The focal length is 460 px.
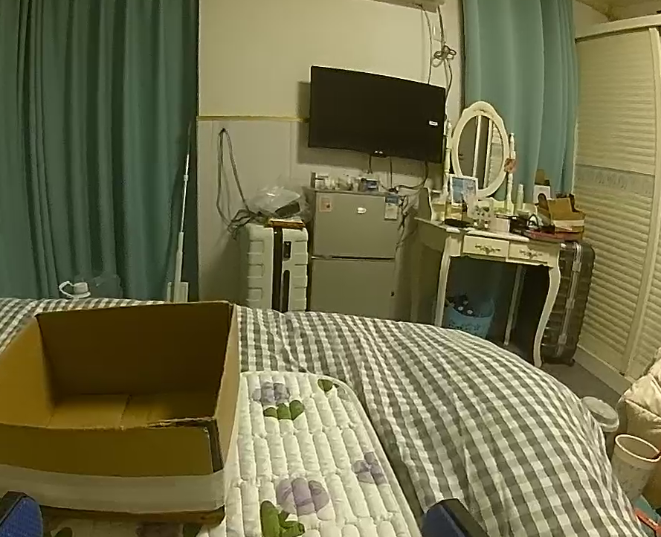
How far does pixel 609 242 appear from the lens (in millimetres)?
2299

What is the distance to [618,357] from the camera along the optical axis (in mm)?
2166

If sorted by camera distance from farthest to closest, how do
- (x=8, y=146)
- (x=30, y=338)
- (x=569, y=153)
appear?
(x=569, y=153), (x=8, y=146), (x=30, y=338)

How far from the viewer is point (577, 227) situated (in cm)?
228.7

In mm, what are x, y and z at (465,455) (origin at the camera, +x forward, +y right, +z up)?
(373, 126, -158)

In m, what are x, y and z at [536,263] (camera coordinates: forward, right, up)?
(2.239, 1.080, 0.071)

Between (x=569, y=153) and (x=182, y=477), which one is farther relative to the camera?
(x=569, y=153)

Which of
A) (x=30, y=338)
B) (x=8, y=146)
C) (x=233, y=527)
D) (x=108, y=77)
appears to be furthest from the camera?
(x=108, y=77)

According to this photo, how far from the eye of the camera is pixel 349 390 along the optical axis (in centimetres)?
51.7

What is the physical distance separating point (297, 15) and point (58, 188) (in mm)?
1581

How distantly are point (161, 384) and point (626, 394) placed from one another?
2.762ft

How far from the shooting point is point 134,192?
7.360 feet

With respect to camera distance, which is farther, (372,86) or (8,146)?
(372,86)

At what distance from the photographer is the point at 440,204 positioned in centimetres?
231.5

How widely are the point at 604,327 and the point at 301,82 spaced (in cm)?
209.3

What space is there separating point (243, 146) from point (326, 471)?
6.960 ft

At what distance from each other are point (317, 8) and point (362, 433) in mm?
2378

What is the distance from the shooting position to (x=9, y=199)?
1.84 meters

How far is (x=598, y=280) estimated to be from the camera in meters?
2.36

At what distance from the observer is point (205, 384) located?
47.0 centimetres

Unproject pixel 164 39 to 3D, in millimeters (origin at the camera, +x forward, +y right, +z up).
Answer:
(2120, -787, 1264)

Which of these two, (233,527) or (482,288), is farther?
(482,288)

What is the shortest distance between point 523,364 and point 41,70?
2540 millimetres
